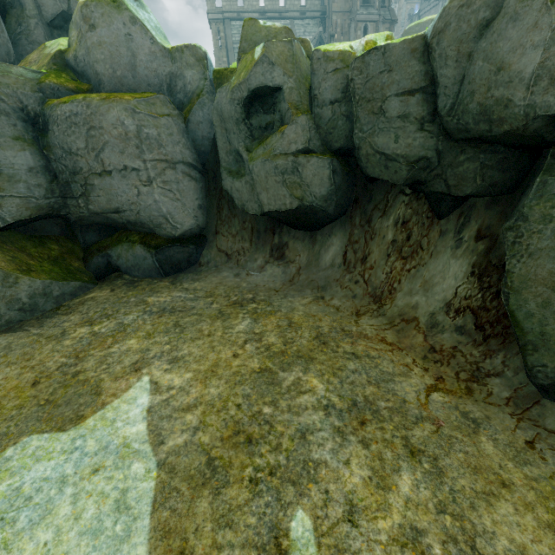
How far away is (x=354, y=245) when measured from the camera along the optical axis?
8.52 meters

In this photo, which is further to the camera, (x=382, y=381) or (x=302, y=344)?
(x=302, y=344)

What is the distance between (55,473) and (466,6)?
31.4ft

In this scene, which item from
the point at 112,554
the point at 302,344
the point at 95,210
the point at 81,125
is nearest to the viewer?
the point at 112,554

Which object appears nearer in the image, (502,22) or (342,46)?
(502,22)

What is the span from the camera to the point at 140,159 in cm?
891

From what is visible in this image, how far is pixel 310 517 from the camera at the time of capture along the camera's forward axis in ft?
11.5

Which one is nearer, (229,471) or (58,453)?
(229,471)

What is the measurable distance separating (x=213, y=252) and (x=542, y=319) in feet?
31.5

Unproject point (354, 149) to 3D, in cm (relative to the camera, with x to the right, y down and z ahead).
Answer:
(206, -343, 743)

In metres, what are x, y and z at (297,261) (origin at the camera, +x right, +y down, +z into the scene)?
(0.71, -0.56, 9.69)

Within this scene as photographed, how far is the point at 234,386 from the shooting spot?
549 centimetres

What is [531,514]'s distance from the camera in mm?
3404

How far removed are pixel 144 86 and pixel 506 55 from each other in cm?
1014

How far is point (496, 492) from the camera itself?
3.63 meters

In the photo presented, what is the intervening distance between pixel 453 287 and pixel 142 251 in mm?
9721

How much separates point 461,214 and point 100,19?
1183 centimetres

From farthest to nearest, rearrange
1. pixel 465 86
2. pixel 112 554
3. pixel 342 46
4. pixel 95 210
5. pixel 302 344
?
pixel 95 210 > pixel 342 46 > pixel 302 344 > pixel 465 86 > pixel 112 554

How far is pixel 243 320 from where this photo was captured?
7527 mm

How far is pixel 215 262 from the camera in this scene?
10852 millimetres

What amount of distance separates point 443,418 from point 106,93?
12.6 m

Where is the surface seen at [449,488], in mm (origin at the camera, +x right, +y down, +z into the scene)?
(2300, 2821, 3707)

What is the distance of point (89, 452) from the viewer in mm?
4441
